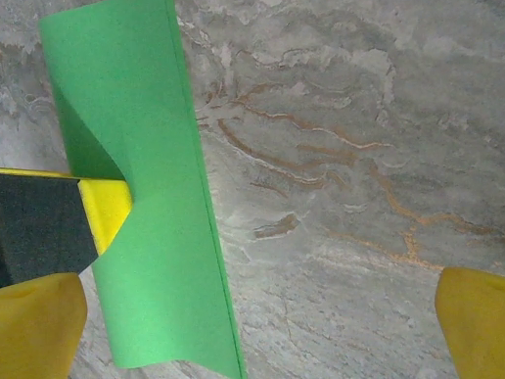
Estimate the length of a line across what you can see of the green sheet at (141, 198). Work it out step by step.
Real size ≈ 19.9 cm
Edges: (103, 1), (173, 359)
Apparent size = √((173 − 103)² + (359 − 1)²) = 365 px
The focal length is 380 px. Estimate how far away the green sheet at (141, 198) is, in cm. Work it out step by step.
Distance = focal length × real size ÷ apparent size = 380 × 19.9 ÷ 365 = 20.7 cm
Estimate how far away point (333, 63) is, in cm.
12.5
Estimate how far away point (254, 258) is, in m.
0.164
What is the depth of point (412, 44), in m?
0.109
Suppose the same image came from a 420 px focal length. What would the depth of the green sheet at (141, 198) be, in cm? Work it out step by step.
Distance = focal length × real size ÷ apparent size = 420 × 19.9 ÷ 365 = 22.9 cm
